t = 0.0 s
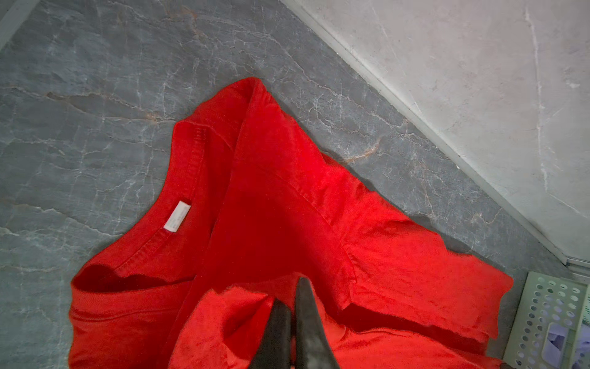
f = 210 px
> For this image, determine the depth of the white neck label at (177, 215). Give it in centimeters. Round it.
19 cm
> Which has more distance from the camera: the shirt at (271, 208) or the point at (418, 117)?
the point at (418, 117)
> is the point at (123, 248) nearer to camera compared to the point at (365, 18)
yes
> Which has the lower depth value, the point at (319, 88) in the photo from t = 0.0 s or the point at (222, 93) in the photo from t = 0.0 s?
the point at (222, 93) in the photo from t = 0.0 s
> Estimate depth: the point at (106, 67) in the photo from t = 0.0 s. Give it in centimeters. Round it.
17 cm
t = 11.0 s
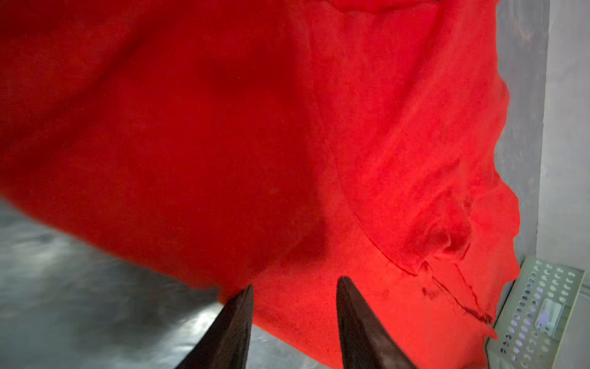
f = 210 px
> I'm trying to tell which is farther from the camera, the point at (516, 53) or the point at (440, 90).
the point at (516, 53)
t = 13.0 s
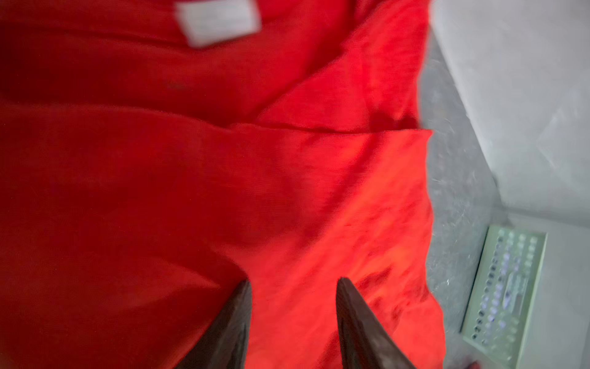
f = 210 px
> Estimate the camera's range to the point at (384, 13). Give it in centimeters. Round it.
12 cm
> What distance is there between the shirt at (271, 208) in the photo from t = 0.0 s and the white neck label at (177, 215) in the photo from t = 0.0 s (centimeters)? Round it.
9 cm
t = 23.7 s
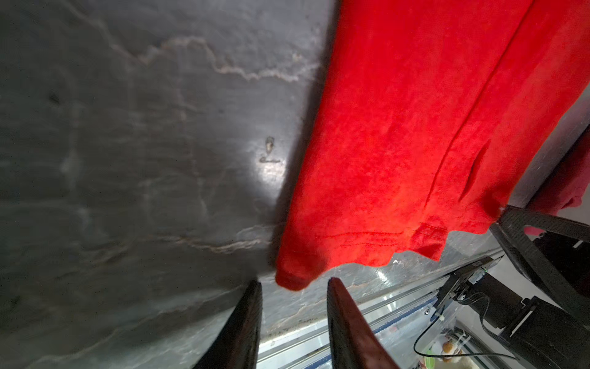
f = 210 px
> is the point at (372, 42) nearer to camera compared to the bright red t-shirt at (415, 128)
yes
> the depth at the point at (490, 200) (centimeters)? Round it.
18 cm
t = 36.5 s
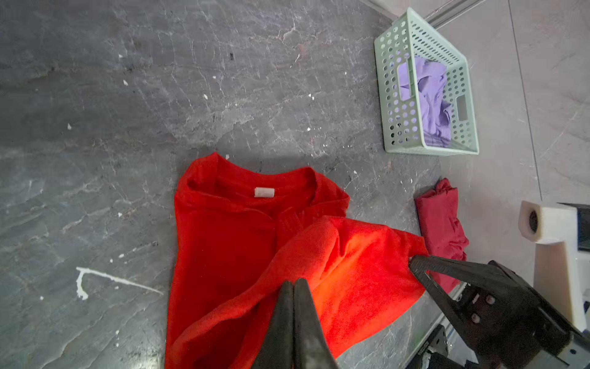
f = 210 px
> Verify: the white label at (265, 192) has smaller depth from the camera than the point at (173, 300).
no
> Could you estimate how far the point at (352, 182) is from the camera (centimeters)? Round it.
37 cm
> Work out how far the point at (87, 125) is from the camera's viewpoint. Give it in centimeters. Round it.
18 cm
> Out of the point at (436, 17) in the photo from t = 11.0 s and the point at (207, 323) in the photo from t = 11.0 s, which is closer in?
the point at (207, 323) in the photo from t = 11.0 s
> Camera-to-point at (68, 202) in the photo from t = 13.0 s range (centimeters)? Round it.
6 cm
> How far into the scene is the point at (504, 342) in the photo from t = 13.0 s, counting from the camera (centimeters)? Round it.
38 cm
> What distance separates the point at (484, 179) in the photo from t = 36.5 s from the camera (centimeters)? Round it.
57 cm
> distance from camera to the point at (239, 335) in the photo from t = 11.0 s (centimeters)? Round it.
8 cm
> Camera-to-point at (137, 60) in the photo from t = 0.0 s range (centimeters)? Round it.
18 cm
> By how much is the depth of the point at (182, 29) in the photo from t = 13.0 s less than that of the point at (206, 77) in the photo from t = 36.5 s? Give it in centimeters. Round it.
17 cm
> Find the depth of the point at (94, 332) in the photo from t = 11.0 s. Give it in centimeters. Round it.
7 cm
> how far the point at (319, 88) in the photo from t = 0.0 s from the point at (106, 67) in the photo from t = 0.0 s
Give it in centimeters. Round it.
21 cm
